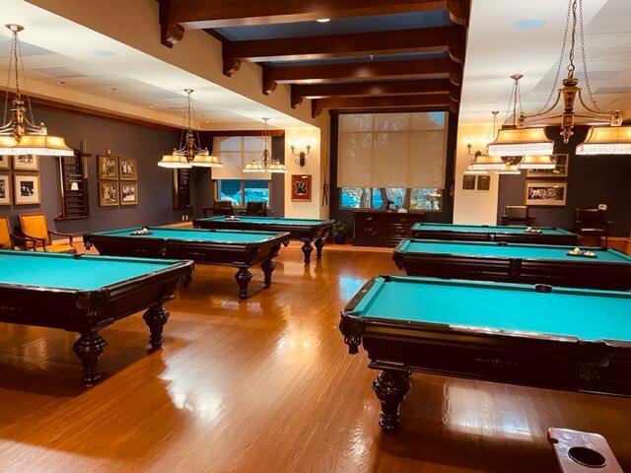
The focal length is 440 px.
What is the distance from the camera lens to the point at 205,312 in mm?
5246

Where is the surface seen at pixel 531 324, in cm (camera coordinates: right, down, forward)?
(117, 48, 238)

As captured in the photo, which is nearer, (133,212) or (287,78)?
(287,78)

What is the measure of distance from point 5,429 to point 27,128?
20.5ft

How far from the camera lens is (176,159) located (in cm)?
627

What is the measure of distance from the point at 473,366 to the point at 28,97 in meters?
7.61

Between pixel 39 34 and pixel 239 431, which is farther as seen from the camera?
pixel 39 34

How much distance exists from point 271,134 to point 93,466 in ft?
32.0

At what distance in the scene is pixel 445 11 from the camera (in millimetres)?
4992

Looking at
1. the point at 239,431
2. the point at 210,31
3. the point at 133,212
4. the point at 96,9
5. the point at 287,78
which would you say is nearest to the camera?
the point at 239,431

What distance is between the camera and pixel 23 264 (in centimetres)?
410

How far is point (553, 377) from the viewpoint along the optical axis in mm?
2271

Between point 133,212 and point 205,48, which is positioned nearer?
point 205,48

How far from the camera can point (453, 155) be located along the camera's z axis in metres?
10.9

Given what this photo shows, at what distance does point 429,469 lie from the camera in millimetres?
2381

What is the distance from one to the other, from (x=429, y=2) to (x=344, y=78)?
2885 millimetres

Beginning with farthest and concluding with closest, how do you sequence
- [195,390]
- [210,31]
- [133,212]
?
[133,212] → [210,31] → [195,390]

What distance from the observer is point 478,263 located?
4375 mm

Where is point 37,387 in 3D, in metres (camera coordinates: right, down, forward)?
(-2.05, 1.12, 3.25)

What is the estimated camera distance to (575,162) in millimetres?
10172

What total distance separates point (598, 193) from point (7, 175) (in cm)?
1184

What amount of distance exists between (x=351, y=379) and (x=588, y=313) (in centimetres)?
173

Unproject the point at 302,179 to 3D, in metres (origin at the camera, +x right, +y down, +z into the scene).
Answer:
(-0.33, -1.40, 10.86)
